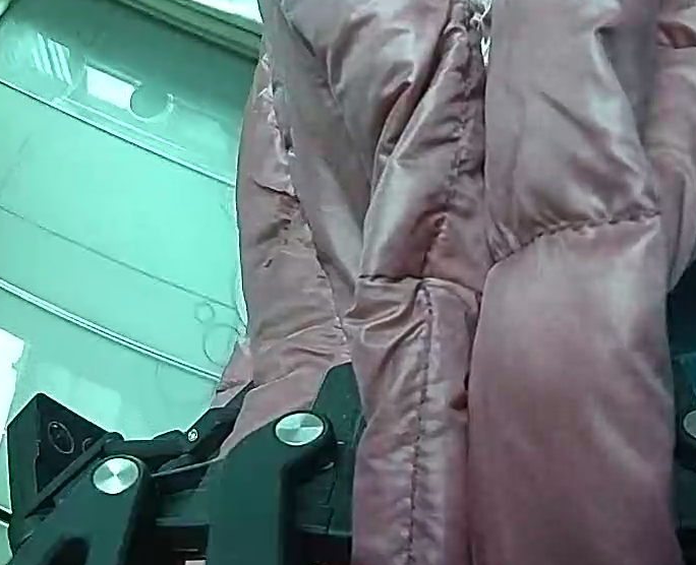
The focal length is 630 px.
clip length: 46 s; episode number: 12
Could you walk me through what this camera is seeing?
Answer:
Shiny, pinkish quilted fabric, like part of a puffy garment, hangs in folds across the middle and right of the view. Dark mechanical parts with round silver fasteners sit along the bottom. Behind them on the left is a pale, green-tinted surface with lines and bright reflections.
Now find how far the jacket at [567, 80] is from the spot at pixel [171, 324]. Use millimetres.
Answer:
Around 2252 millimetres, point to point.
Distance from camera: which is greater, the spot at pixel [454, 229] or the spot at pixel [63, 76]?
Answer:
It would be the spot at pixel [63, 76].
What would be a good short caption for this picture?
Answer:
Puffy fabric up close with a robot gripper
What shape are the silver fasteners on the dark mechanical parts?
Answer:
They are round, like flat discs.
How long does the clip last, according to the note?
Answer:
46 seconds
